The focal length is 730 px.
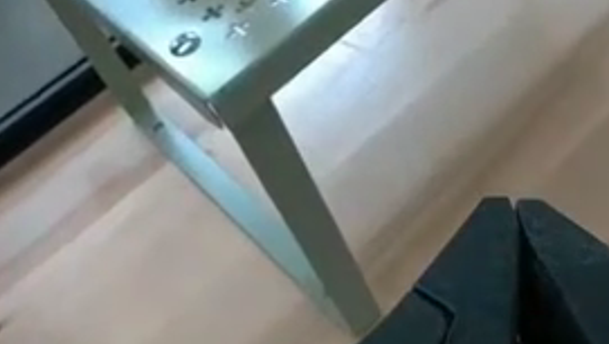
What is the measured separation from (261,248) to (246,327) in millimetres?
40

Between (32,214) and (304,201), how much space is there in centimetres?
25.6

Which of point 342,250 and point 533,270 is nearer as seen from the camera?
point 533,270

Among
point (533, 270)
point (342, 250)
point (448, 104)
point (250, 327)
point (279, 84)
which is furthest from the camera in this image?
point (448, 104)

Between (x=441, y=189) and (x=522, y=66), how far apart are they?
8.6 cm

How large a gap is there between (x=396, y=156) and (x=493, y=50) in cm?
8.3

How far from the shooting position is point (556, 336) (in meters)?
0.075

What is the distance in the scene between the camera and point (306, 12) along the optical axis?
0.693ft

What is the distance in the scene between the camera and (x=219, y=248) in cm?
38.2

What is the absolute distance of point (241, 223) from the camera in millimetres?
383

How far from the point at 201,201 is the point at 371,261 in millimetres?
111

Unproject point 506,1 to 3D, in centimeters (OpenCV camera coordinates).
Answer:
(11.8, -10.0, 40.8)

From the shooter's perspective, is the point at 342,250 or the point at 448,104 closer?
the point at 342,250

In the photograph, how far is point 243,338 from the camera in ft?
1.127

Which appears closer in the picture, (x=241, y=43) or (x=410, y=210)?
(x=241, y=43)

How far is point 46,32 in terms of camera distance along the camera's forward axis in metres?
2.530

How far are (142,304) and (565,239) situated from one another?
31.9cm

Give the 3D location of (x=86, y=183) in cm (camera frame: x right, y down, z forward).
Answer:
(-12.3, 0.5, 45.3)

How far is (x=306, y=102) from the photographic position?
1.383ft

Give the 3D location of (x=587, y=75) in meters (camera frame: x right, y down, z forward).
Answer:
(0.145, -0.049, 0.353)

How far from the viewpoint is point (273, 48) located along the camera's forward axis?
0.207 metres

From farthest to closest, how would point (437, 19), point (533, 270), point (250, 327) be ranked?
point (437, 19), point (250, 327), point (533, 270)

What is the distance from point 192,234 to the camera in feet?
1.294
